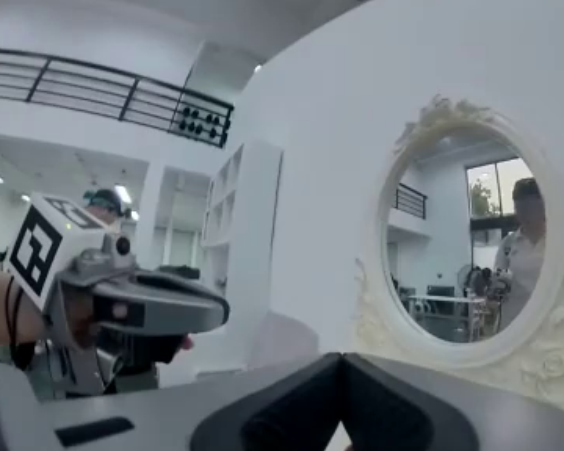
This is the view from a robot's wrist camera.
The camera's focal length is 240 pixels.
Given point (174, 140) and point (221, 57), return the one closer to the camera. point (174, 140)
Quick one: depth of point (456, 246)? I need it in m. around 0.467 meters
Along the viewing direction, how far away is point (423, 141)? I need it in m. around 0.565 meters
